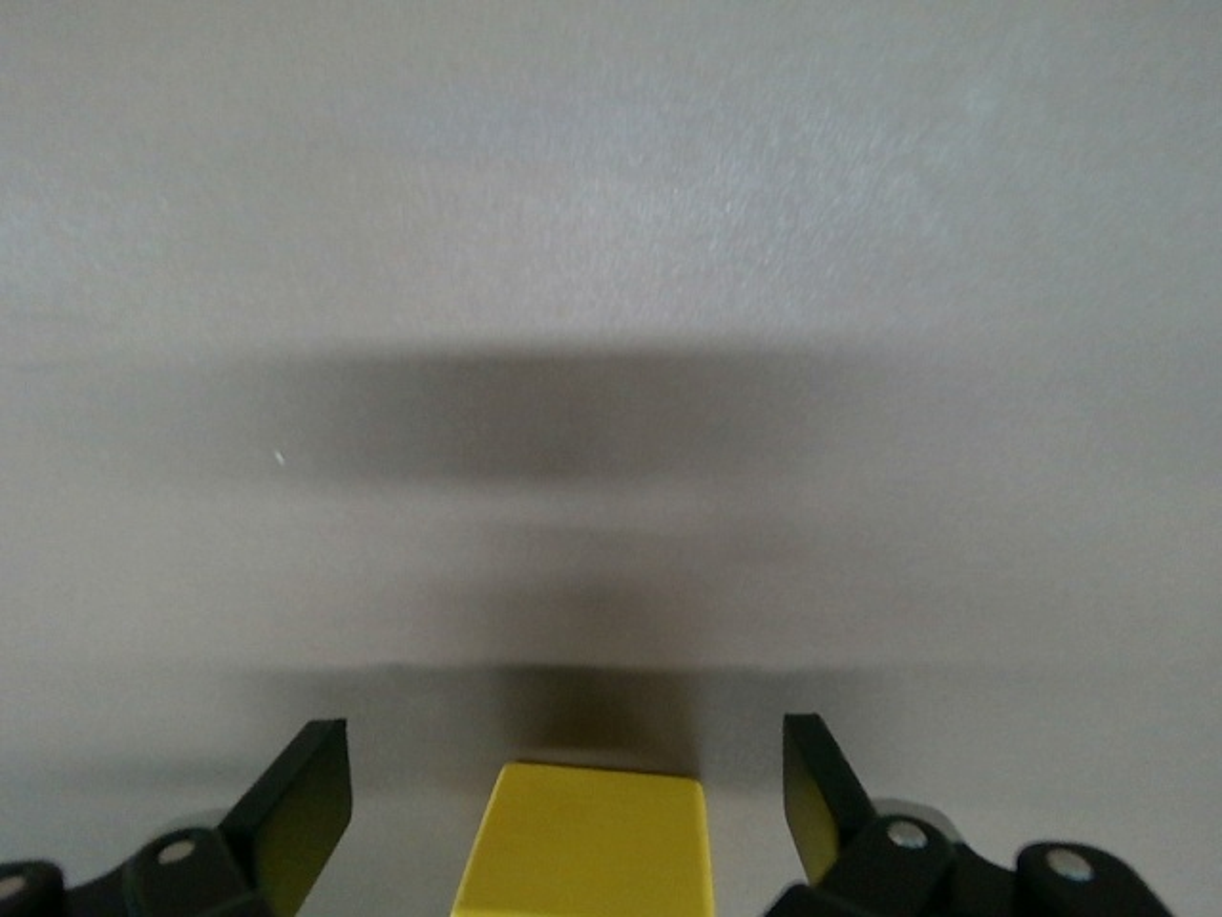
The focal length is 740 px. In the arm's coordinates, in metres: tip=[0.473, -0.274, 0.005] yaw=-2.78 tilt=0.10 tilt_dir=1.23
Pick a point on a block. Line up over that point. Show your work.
Block: at (585, 841)
Spot straight below the gripper: (574, 696)
Gap right in the picture ~ 0.005 m
Gap up in the picture ~ -0.021 m
Picture right, in the arm's axes = (cos(yaw), sin(yaw)) = (cos(-2.78), sin(-2.78)) = (-0.935, -0.354)
Picture up, in the arm's axes = (-sin(yaw), cos(yaw)) = (0.354, -0.935)
Move = gap right * picture right + gap up * picture up = 0.005 * (-0.935, -0.354) + (-0.021) * (0.354, -0.935) = (-0.012, 0.018) m
New position = tip + move = (0.473, -0.274) + (-0.012, 0.018) = (0.461, -0.256) m
Length of the move = sqrt((-0.012)**2 + 0.018**2) = 0.022 m
Already lined up (within 0.02 m)? 0.022 >= 0.02, so no
